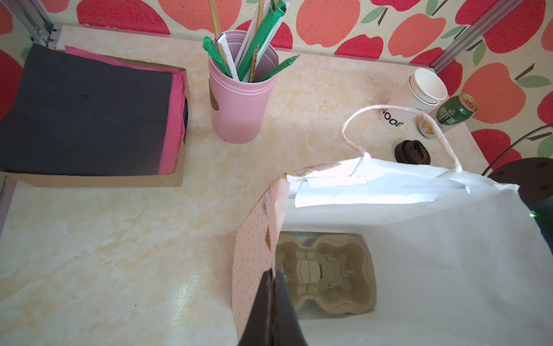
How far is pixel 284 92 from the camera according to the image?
497 mm

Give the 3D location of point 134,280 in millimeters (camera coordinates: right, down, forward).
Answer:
(-201, 153, 283)

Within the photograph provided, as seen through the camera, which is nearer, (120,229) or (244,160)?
(120,229)

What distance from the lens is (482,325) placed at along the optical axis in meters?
0.192

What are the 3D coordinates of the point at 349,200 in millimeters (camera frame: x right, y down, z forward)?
(73, 28, 184)

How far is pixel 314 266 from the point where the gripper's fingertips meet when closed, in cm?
24.4

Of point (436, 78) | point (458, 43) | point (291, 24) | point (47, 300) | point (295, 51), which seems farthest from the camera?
point (458, 43)

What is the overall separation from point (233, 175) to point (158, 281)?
19.6 cm

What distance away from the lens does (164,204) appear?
0.330m

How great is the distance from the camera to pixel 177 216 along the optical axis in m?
0.328

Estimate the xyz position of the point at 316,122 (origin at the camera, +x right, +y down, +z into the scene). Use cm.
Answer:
(11.0, -10.9, 48.6)

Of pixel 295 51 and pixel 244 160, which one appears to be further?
pixel 295 51

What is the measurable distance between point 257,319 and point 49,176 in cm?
36.1

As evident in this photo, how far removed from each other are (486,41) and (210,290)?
1041 millimetres

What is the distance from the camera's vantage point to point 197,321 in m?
0.284

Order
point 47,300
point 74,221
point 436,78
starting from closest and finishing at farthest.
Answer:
1. point 47,300
2. point 74,221
3. point 436,78

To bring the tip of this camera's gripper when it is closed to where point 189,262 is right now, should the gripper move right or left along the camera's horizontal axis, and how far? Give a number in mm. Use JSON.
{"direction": "left", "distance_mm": 131}

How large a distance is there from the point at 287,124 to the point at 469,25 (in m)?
0.746

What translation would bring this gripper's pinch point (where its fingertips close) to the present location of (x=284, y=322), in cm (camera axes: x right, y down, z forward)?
(0.5, -0.4, -3.2)

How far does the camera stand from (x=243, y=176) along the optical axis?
0.385 meters

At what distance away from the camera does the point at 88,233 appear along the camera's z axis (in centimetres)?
29.0

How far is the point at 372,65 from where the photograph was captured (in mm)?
641

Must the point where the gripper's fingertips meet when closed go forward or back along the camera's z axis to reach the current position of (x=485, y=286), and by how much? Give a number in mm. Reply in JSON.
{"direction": "forward", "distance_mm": 100}

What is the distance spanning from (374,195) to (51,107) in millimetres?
464

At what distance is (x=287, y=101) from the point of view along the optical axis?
0.488 meters

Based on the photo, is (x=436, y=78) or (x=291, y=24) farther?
(x=291, y=24)

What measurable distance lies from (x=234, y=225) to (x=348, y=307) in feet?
0.714
